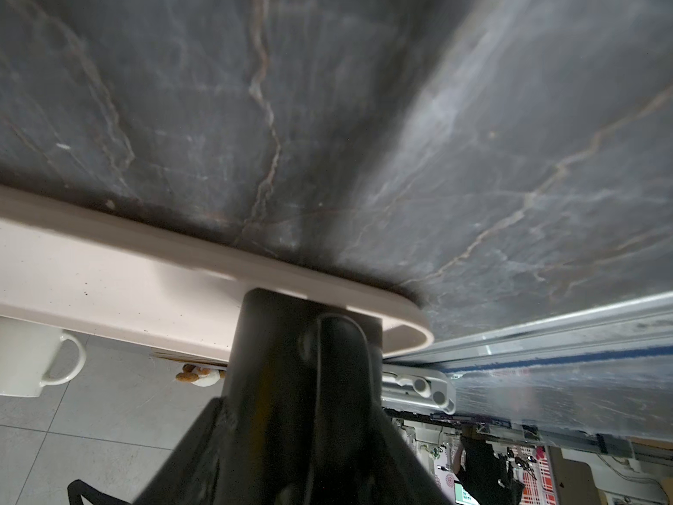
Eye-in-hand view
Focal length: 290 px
from the fingertips, is the handle at (49, 381) under 0.2 m away
No.
How far forward until the jaws are level with the beige tray at (100, 284)?
Approx. 0.097 m.
Relative to the hand, does the beige tray at (100, 284) fall on the left or right?
Looks like left.
